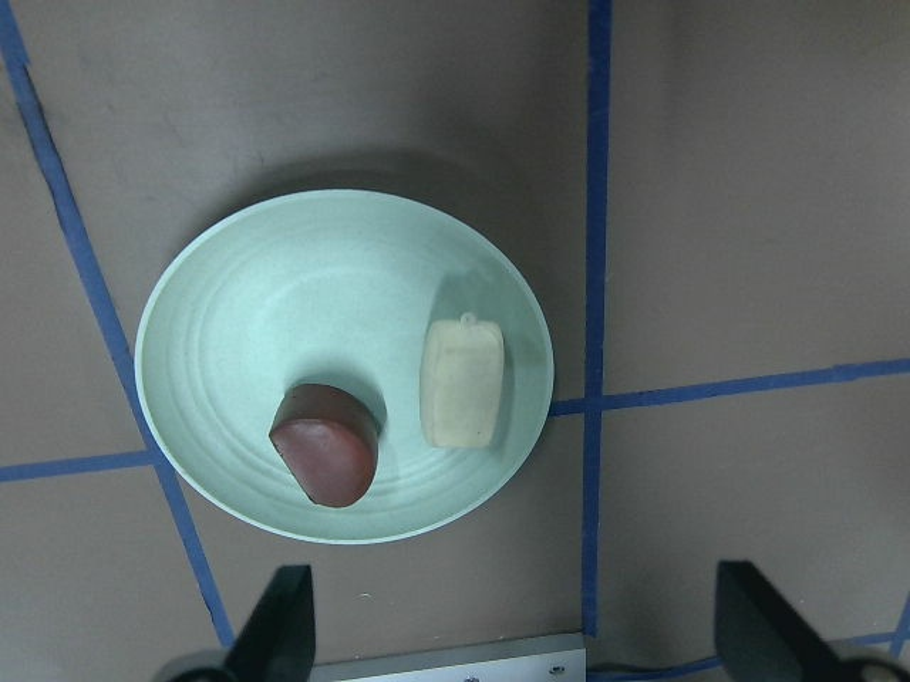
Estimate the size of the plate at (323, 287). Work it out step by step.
Physical size ≈ 19.5 cm
Edge pixels: (137, 367), (552, 367)
Size in pixels = 552 - 137 = 415 px
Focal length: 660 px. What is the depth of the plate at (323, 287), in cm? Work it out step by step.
Distance = focal length * physical size / size in pixels = 660 * 19.5 / 415 = 31.0 cm
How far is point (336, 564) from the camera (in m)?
0.406
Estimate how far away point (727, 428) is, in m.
0.384
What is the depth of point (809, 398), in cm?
37.9
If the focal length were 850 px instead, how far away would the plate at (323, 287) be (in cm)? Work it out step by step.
Distance = focal length * physical size / size in pixels = 850 * 19.5 / 415 = 39.9 cm
